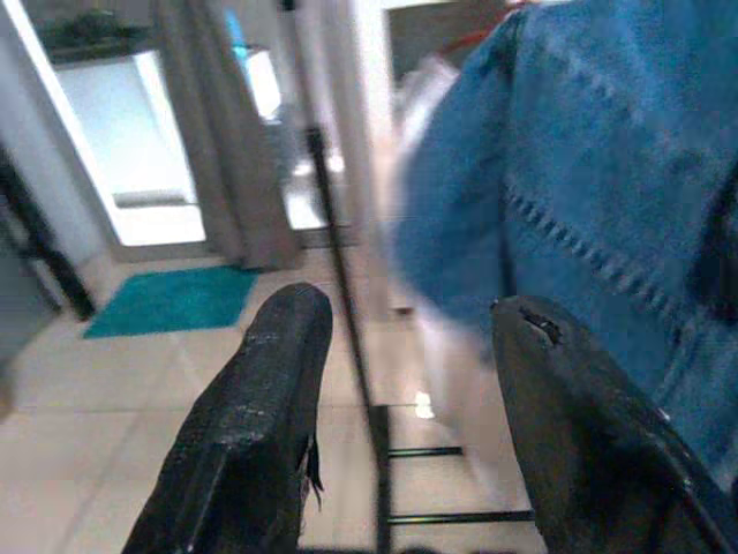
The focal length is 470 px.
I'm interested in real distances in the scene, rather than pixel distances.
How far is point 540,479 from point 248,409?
1.91 inches

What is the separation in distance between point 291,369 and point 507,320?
45 mm

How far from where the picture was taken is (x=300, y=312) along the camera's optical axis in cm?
8.5

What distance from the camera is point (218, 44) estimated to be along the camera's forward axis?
45.41 inches

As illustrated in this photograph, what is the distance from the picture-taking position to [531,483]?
0.08 m

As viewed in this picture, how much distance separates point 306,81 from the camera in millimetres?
491

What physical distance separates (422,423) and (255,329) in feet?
3.28

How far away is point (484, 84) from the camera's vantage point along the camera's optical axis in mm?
236

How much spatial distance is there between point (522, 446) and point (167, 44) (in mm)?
1344

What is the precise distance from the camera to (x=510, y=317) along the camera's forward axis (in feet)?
0.30

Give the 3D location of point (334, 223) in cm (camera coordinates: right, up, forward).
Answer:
(-4.5, 6.6, 54.8)

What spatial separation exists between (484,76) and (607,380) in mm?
208

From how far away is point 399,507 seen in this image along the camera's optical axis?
0.88 meters

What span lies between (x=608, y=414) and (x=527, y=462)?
0.02 meters

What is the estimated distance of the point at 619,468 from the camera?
0.199ft

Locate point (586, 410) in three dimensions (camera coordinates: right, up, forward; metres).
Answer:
(0.030, -0.018, 0.065)

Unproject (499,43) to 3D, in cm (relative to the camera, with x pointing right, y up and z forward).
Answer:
(6.3, 11.7, 22.8)

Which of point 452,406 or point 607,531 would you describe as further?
point 452,406

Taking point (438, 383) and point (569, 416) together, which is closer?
point (569, 416)

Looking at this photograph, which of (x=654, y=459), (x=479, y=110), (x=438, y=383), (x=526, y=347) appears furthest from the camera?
(x=438, y=383)

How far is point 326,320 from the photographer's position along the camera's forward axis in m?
0.10

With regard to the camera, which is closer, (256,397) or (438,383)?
(256,397)

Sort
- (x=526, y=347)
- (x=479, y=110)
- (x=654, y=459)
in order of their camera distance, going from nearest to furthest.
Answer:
(x=654, y=459)
(x=526, y=347)
(x=479, y=110)
